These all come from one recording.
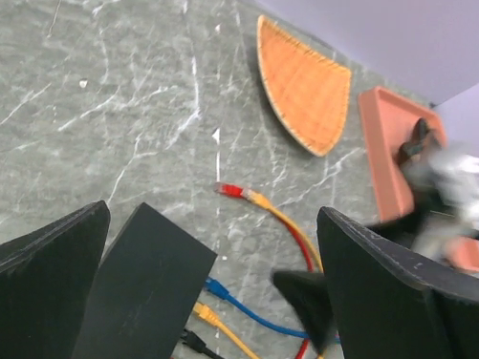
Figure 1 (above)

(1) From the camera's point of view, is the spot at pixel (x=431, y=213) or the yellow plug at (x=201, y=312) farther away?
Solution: the yellow plug at (x=201, y=312)
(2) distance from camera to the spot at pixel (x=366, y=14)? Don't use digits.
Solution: twenty-seven inches
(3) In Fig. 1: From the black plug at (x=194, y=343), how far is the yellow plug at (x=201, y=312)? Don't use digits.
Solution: one inch
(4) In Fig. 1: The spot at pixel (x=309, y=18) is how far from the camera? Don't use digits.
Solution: twenty-eight inches
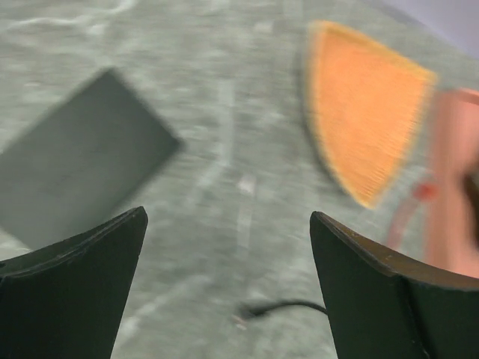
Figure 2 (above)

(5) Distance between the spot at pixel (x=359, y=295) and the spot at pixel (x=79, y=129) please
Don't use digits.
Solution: ten inches
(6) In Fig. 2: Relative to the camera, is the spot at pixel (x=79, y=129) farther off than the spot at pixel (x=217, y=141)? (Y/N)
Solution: N
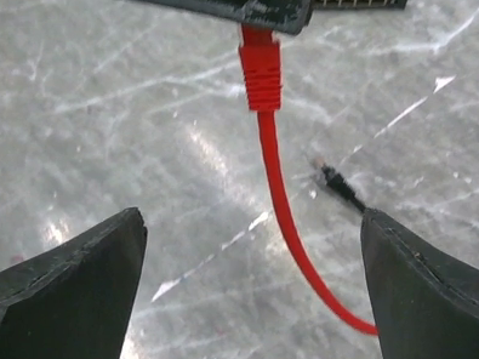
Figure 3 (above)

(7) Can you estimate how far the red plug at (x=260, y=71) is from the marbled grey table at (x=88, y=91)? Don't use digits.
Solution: thirteen inches
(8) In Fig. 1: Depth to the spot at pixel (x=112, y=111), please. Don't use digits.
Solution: seventeen inches
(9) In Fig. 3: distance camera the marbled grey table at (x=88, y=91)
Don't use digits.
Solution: eighteen inches
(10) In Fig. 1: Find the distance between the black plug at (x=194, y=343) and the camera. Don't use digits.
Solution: fifteen inches
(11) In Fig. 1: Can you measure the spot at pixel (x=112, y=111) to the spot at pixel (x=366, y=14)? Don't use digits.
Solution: twenty-one inches
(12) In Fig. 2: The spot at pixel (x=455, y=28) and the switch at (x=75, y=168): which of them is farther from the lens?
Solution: the spot at pixel (x=455, y=28)
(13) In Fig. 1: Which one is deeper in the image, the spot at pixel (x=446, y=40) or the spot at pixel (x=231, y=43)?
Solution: the spot at pixel (x=446, y=40)
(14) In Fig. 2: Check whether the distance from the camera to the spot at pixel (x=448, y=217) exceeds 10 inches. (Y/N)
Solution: Y
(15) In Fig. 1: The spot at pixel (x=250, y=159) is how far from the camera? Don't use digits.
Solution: twenty inches
